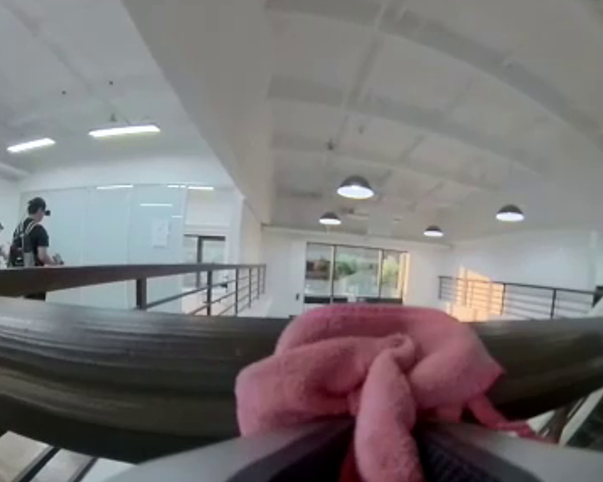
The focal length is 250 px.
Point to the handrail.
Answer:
[49,361]

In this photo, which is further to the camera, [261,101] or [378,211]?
[378,211]

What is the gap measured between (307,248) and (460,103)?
215.76 inches

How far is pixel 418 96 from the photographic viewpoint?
335.8 cm

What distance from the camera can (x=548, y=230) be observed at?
3700 mm

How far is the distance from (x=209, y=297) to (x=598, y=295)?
635.3 centimetres

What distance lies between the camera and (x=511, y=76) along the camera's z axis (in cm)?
231.0

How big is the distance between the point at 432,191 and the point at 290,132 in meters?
4.029

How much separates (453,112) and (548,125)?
1.643 m

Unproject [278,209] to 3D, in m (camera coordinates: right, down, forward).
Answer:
(-0.667, -0.910, 7.637)

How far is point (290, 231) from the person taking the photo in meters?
7.566

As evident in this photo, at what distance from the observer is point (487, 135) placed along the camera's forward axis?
12.146 ft

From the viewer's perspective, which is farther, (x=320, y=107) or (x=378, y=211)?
(x=378, y=211)

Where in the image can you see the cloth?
[373, 368]

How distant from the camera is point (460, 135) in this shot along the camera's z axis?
12.297 ft

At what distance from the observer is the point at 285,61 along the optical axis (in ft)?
10.585

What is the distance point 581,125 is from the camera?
235.5 centimetres

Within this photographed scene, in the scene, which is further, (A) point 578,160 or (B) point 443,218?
(B) point 443,218

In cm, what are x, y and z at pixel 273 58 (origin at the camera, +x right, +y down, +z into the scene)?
(-47.0, -242.0, 317.5)
